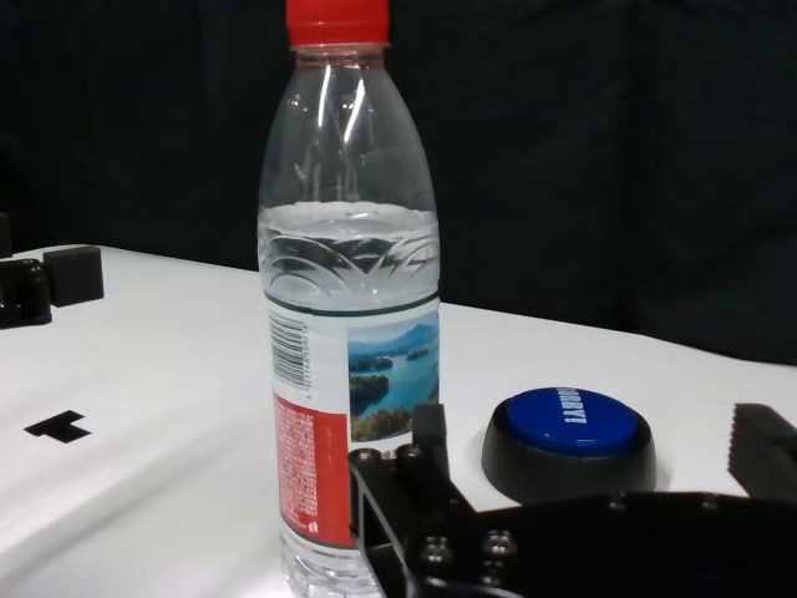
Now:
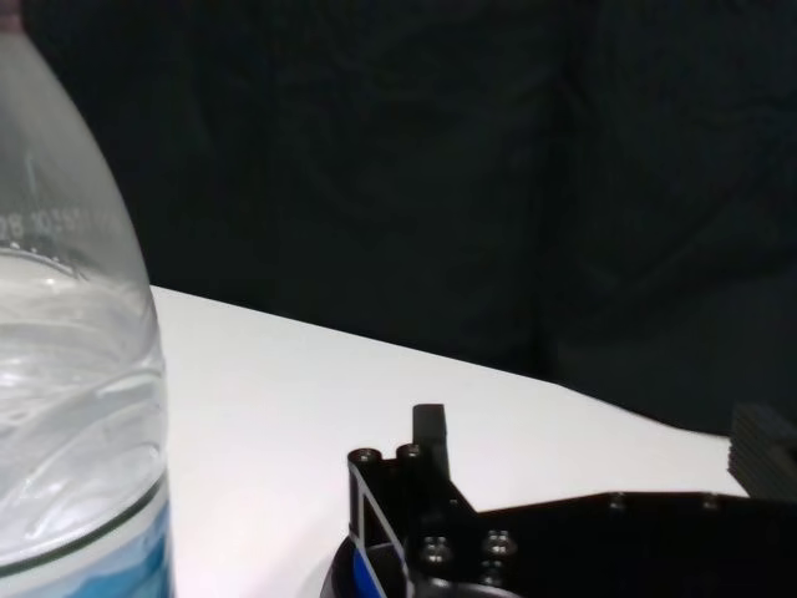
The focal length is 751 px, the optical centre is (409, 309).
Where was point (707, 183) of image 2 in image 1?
[754, 161]
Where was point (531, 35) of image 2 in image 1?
[608, 57]
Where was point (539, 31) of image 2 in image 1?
[614, 54]
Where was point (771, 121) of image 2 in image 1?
out of view
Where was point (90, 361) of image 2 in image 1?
[421, 216]
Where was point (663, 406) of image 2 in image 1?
[729, 344]
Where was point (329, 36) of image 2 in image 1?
[449, 70]
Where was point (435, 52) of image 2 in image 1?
[532, 76]
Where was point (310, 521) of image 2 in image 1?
[462, 414]
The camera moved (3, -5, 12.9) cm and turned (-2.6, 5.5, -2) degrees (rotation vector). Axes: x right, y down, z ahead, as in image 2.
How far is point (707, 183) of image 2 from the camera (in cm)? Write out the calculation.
In image 1: (754, 161)
Lens distortion: small
With the camera's turn undone = (754, 161) rotated by (2.6, -5.5, 2) degrees = (678, 142)
Parallax in y = 142 - 183 = -41 px
Pixels from centre = 142 - 309 = -167 px
Depth = (focal length * move down - pixels from centre * move ahead) / parallax = (751 * (-5) - (-167) * 12.9) / (-41) = (-3755 - (-2154.3)) / (-41) = -1600.7 / (-41) = 39.0 cm
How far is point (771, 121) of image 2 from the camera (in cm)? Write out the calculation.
In image 1: out of view, so can't triangulate
Depth by eye ≈ 37.8 cm
